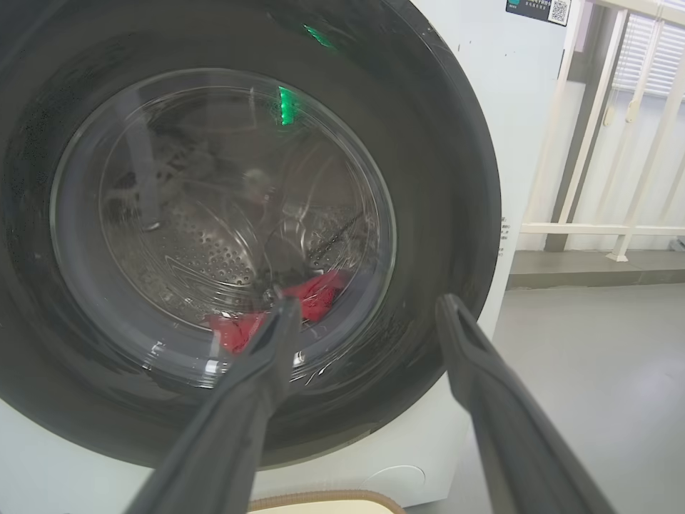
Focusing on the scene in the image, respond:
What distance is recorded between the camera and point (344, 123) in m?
0.287

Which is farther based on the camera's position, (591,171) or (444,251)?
(591,171)

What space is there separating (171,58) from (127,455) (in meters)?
0.365

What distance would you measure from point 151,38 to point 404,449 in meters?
0.517

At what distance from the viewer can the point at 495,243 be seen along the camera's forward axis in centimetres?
31.0

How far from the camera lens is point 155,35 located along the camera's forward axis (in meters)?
0.234

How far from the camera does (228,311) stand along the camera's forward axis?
43.8 cm

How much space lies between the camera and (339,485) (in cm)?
47.3

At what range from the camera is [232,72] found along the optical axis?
0.867ft

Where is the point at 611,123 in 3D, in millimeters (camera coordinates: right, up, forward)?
(940, 466, 1121)

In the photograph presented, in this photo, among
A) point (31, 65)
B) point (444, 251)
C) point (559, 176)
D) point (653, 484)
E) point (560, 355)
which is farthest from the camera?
point (559, 176)

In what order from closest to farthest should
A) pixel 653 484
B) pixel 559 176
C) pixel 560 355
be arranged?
pixel 653 484, pixel 560 355, pixel 559 176

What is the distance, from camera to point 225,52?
0.248 metres

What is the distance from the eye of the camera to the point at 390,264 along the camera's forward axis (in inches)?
13.81

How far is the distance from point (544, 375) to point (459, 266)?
0.711 m

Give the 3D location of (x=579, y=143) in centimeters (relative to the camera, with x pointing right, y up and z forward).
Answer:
(84.9, 40.9, 117.2)

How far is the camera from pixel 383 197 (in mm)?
325

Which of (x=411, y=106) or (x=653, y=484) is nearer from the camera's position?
(x=411, y=106)

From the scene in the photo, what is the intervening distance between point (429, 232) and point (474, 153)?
0.081 metres

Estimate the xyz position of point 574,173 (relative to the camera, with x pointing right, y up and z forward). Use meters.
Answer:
(0.839, 0.300, 1.187)

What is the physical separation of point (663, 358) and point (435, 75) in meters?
1.115

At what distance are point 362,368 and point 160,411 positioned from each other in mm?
204

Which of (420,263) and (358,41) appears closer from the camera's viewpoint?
(358,41)
